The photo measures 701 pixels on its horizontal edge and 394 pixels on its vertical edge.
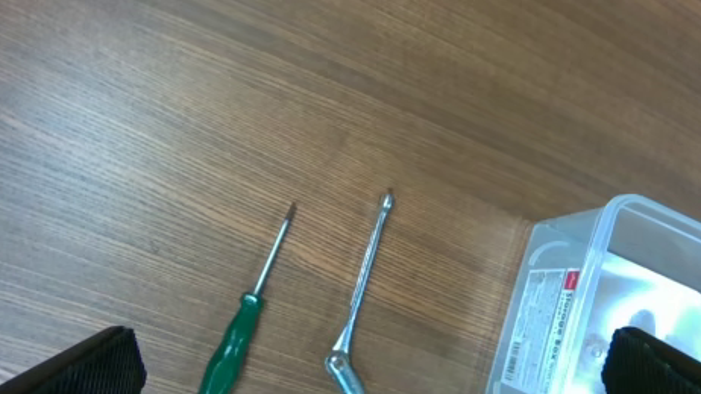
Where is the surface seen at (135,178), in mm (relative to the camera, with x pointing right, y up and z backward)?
(-139, 13, -327)

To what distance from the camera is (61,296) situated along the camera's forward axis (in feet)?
1.02

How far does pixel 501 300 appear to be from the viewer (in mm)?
370

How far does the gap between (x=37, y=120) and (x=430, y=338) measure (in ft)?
0.98

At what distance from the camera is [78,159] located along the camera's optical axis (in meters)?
0.32

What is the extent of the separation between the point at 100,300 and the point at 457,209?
24.8 cm

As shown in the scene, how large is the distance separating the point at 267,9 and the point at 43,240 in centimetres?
21.3

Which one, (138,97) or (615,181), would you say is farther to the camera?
(615,181)

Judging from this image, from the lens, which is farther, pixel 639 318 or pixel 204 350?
pixel 639 318

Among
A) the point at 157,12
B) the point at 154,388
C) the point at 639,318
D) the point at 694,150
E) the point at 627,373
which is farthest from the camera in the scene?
the point at 694,150

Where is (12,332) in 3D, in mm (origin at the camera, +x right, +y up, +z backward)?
(-199, -80, -303)

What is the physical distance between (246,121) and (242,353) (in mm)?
154

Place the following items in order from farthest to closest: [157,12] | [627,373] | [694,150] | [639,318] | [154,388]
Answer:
[694,150]
[639,318]
[157,12]
[154,388]
[627,373]

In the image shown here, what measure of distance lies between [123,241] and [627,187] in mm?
391

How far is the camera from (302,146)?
0.35 meters

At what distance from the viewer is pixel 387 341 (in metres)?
0.35

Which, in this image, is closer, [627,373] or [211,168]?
[627,373]

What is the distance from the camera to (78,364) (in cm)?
8.0

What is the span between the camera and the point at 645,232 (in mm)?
327

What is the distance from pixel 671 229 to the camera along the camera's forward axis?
1.008ft

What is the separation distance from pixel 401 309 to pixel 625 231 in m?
0.17

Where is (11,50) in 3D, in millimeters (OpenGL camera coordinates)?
(-216, 94, -320)

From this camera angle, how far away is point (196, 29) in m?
0.35
